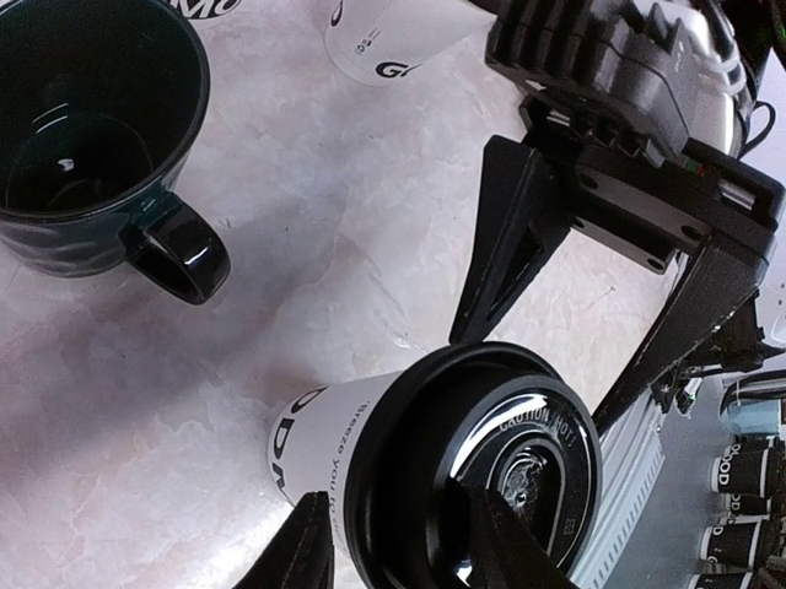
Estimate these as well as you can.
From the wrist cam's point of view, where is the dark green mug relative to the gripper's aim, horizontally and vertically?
left by 11.7 cm / up by 10.7 cm
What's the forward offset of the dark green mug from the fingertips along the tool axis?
9.5 cm
